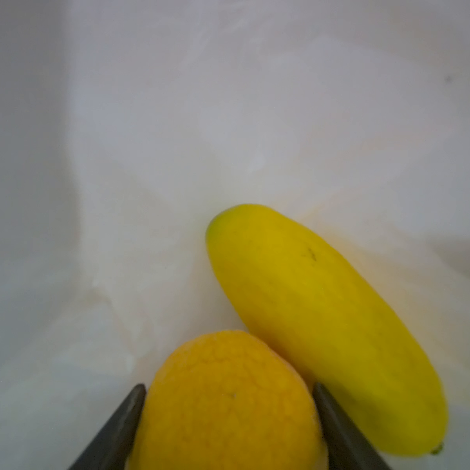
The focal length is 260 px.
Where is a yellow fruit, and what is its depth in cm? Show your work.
Position in the image: (235, 380)
Edge pixels: (145, 400), (312, 400)
Size in pixels = 312 - 145 = 167 px
True size ≈ 5.1 cm
Depth = focal length * true size / size in pixels = 260 * 5.1 / 167 = 7.9 cm
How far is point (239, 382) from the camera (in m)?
0.077
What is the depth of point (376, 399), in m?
0.097
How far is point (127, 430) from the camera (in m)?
0.070
